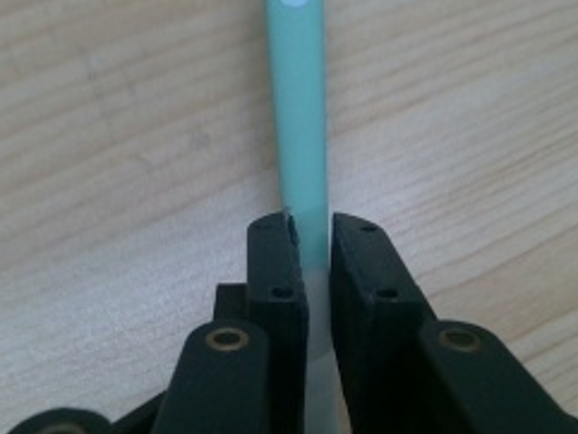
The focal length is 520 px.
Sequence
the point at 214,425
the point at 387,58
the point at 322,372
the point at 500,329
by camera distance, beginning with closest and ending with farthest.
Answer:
the point at 214,425, the point at 322,372, the point at 500,329, the point at 387,58

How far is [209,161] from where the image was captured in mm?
137

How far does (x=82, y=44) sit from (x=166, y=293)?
0.076 m

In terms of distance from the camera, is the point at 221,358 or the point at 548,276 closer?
the point at 221,358

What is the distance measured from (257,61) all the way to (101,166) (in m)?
0.052

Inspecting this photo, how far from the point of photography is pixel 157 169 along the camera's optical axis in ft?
0.442

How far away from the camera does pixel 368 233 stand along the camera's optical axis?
0.097 m

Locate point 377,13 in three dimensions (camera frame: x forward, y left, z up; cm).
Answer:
(15.7, -2.6, 6.0)

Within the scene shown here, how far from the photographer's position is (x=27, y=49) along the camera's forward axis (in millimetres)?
143

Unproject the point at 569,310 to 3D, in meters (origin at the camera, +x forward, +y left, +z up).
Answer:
(0.132, -0.069, -0.023)

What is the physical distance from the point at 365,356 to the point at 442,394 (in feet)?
0.051

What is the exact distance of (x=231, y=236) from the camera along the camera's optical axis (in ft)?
0.428

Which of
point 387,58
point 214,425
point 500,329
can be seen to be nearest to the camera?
point 214,425

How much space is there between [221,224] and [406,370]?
0.066 m

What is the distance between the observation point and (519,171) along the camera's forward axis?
0.144 m

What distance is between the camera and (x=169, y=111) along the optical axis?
0.140 metres

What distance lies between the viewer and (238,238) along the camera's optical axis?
130mm

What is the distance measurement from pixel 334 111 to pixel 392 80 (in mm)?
20

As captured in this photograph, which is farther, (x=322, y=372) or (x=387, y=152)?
(x=387, y=152)

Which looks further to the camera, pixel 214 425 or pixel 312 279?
pixel 312 279

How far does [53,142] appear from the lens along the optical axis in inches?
5.29

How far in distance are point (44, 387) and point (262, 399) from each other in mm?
78

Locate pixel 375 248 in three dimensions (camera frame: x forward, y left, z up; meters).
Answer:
(0.092, -0.015, -0.005)
